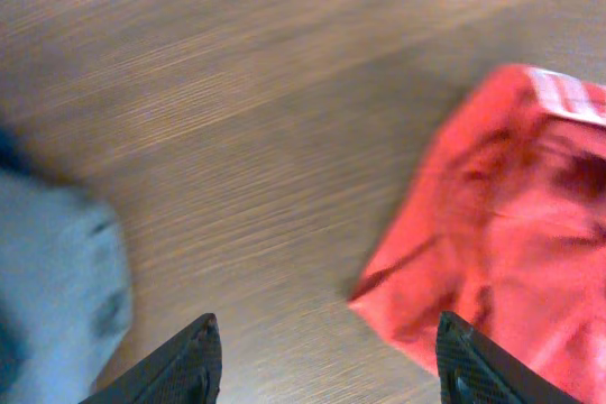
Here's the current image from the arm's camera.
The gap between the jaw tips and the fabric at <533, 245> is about 177 millimeters.
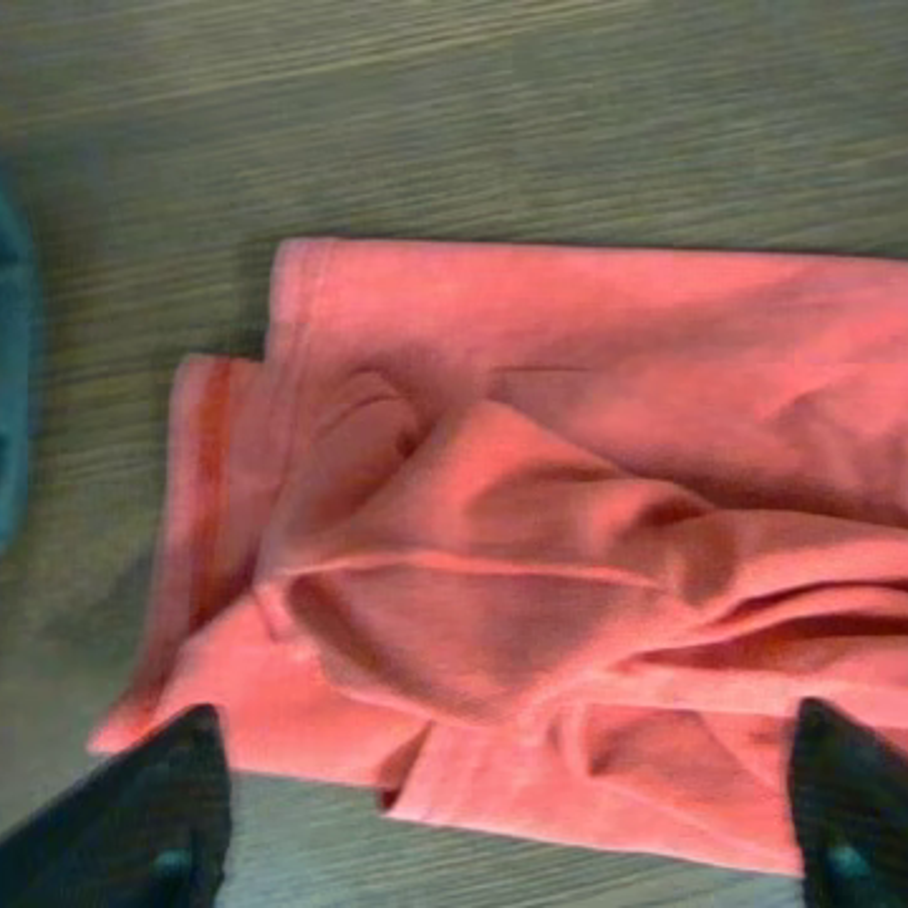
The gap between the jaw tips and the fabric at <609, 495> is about 105 millimeters.
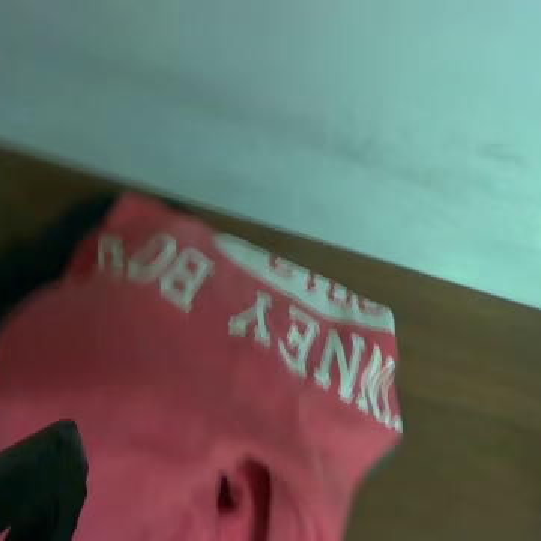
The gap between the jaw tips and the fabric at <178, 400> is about 176 millimeters.
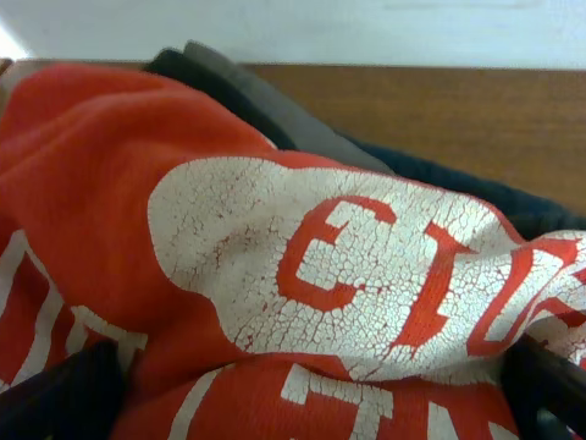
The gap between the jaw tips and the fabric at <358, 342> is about 30 millimeters.
